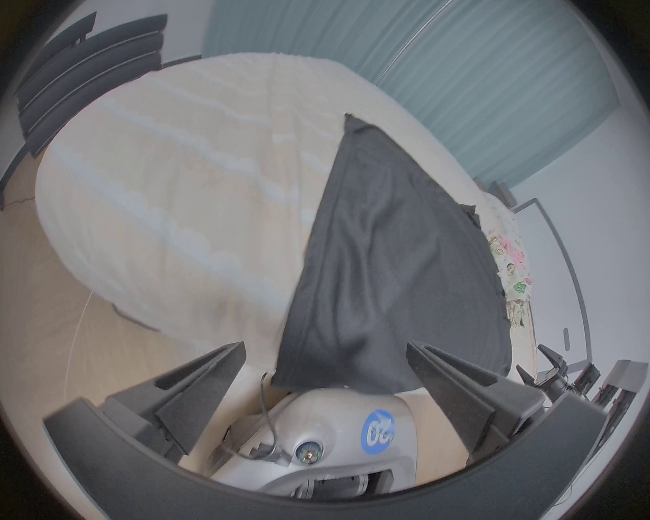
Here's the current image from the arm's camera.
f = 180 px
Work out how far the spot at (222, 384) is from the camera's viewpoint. That's 64 mm.
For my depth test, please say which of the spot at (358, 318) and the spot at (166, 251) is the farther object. The spot at (358, 318).
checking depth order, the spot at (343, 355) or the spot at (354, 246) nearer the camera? That would be the spot at (343, 355).
